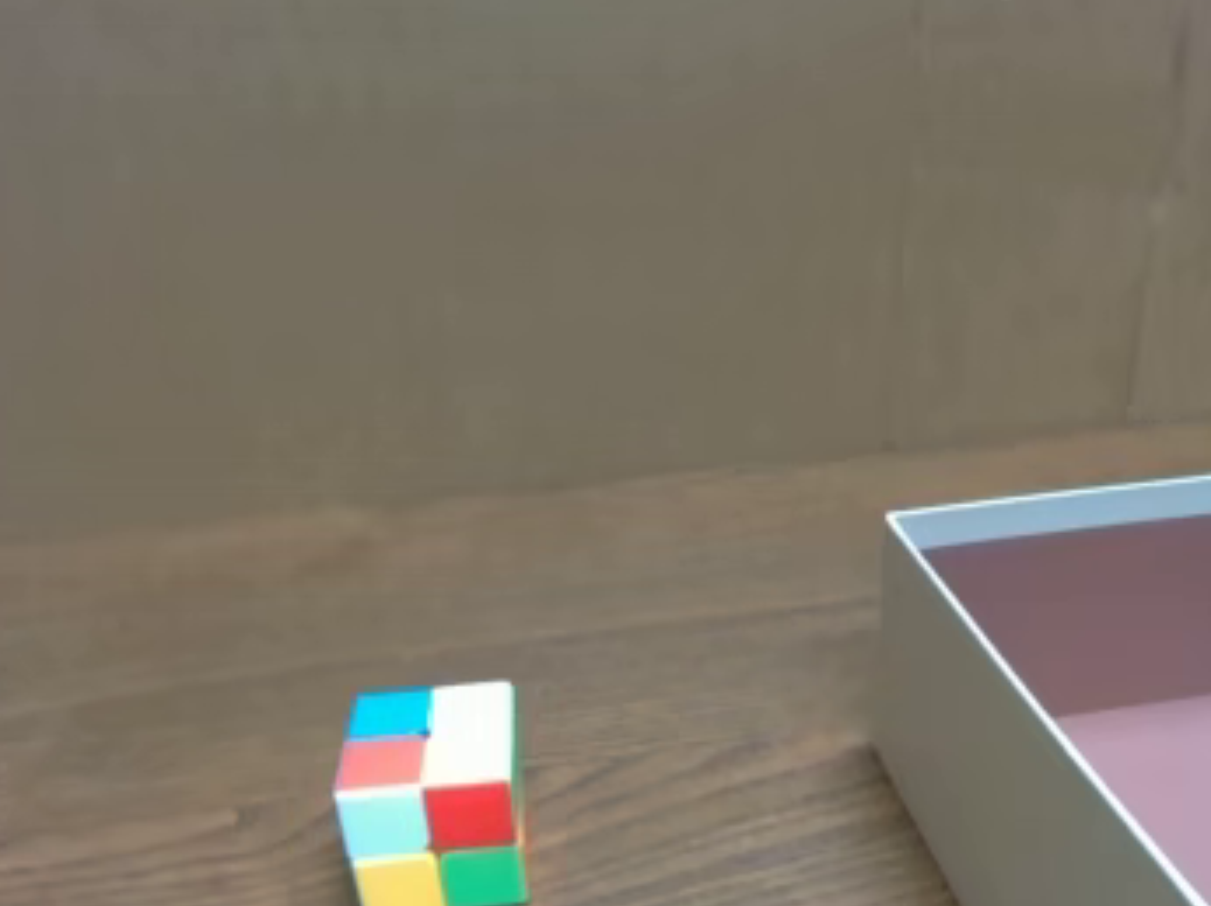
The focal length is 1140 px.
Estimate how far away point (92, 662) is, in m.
0.474
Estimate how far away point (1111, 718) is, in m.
0.413
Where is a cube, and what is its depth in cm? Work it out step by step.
Location: (425, 764)
Edges: (338, 809), (520, 796)
Apparent span = sqrt((520 - 338)^2 + (809 - 796)^2) = 182 px
Real span ≈ 5.0 cm
Depth = focal length * real span / apparent span = 1140 * 5.0 / 182 = 31.3 cm
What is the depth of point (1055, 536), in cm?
37.6
